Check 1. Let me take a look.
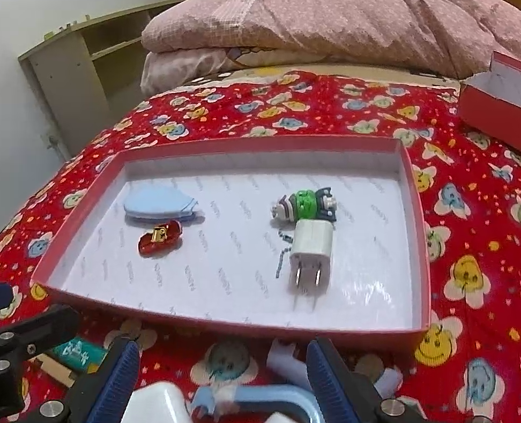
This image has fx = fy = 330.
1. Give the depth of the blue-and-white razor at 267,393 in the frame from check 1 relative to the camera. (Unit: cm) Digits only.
14.9
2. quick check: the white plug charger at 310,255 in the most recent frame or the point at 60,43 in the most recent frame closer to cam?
white plug charger at 310,255 in the most recent frame
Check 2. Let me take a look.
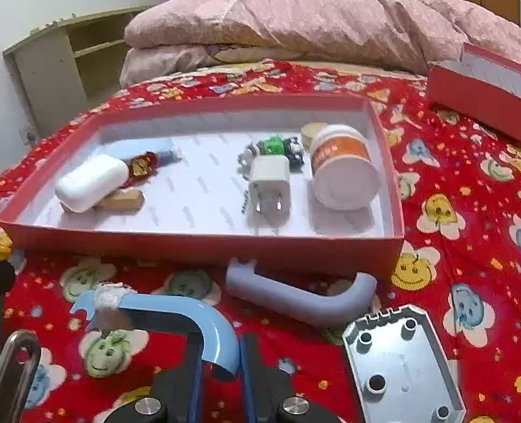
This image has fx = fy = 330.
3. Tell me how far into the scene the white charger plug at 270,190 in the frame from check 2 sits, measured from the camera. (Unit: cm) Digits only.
20.1
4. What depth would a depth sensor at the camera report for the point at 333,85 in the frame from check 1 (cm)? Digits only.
48.3
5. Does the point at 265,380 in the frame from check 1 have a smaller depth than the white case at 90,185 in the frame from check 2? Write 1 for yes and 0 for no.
1
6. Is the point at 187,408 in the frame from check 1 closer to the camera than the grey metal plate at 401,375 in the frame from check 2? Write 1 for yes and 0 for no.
0
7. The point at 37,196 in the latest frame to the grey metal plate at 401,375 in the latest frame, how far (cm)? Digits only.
29.9
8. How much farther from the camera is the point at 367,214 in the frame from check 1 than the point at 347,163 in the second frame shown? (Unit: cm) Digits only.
6.1
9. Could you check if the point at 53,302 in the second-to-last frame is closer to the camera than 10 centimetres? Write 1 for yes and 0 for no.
0
